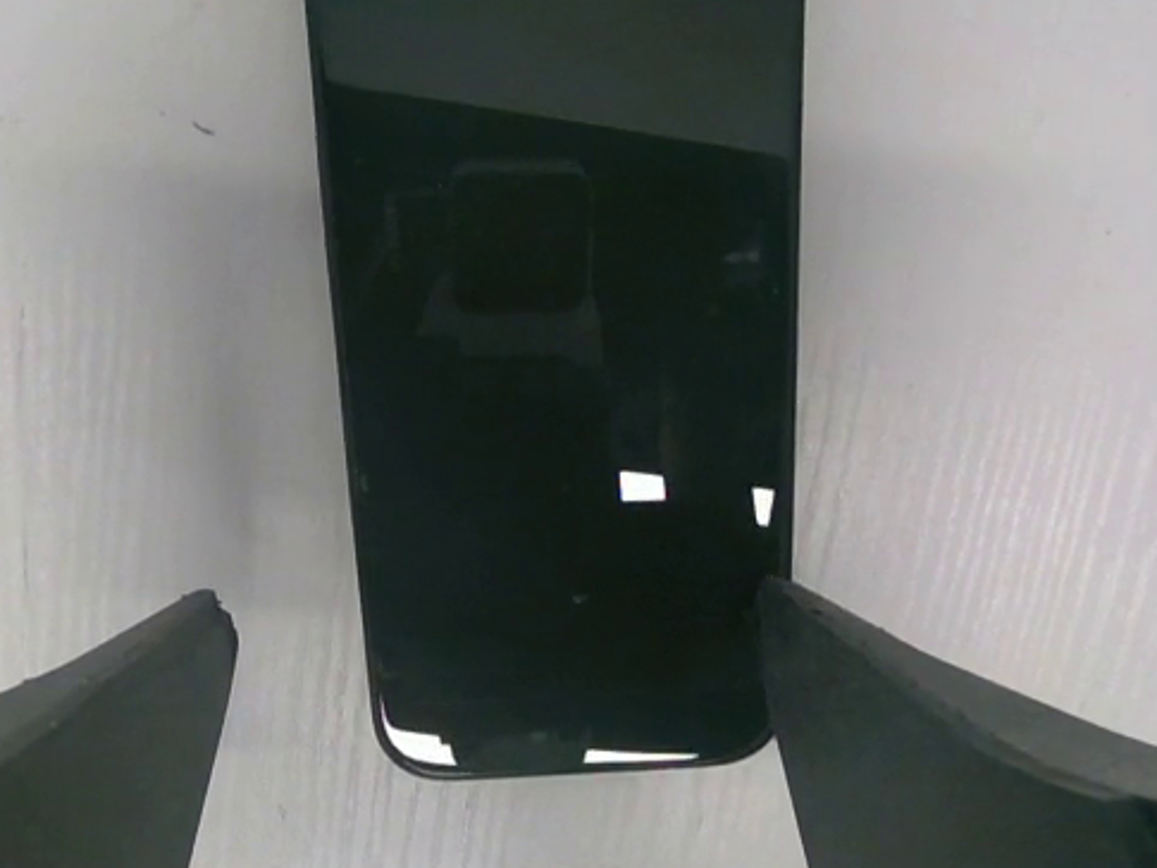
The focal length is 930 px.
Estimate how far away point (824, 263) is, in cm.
14.9
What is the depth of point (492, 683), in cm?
16.6
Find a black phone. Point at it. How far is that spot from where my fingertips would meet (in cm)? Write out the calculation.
Where the fingertips would meet: pixel (492, 602), depth ≈ 14.9 cm
Black phone: pixel (559, 87), depth ≈ 13.9 cm
Forward = object depth − fingertip depth = 13.9 − 14.9 = -1.0 cm
Right of the fingertips ≈ 1.0 cm
Down from the fingertips ≈ -7.8 cm
Distance = √(forward² + right² + down²) = √((-1.0)² + 1.0² + (-7.8)²) = 7.9 cm
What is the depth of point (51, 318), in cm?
15.4
